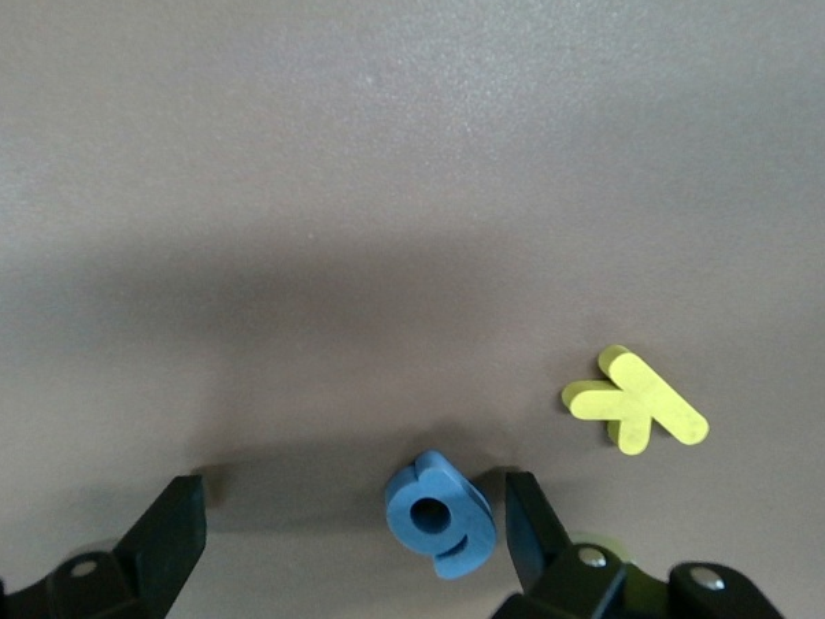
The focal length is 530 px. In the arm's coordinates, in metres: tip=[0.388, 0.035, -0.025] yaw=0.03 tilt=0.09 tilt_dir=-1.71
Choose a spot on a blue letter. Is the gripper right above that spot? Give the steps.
Blue letter: at (439, 512)
Going straight down, the gripper lands at: (354, 485)
Offset right in the image: about 0.025 m
Offset up in the image: about 0.003 m
Image right, in the arm's axes = (cos(yaw), sin(yaw)) = (cos(0.03), sin(0.03)) = (1.000, 0.030)
Image up, in the arm's axes = (-sin(yaw), cos(yaw)) = (-0.030, 1.000)
Move = offset right * image right + offset up * image up = 0.025 * (1.000, 0.030) + 0.003 * (-0.030, 1.000) = (0.025, 0.004) m
Target = tip + move = (0.388, 0.035) + (0.025, 0.004) = (0.413, 0.039) m
Distance to move = sqrt(0.025^2 + 0.004^2) = 0.025 m
Lined up (within 0.02 m)? 0.025 >= 0.02, so no
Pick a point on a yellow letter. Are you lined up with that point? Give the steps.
Yellow letter: at (636, 400)
Going straight down, the gripper lands at: (354, 485)
Offset right in the image: about 0.074 m
Offset up in the image: about 0.037 m
Image right, in the arm's axes = (cos(yaw), sin(yaw)) = (cos(0.03), sin(0.03)) = (1.000, 0.030)
Image up, in the arm's axes = (-sin(yaw), cos(yaw)) = (-0.030, 1.000)
Move = offset right * image right + offset up * image up = 0.074 * (1.000, 0.030) + 0.037 * (-0.030, 1.000) = (0.073, 0.039) m
Target = tip + move = (0.388, 0.035) + (0.073, 0.039) = (0.461, 0.074) m
Distance to move = sqrt(0.073^2 + 0.039^2) = 0.083 m
Lined up (within 0.02 m)? 0.083 >= 0.02, so no
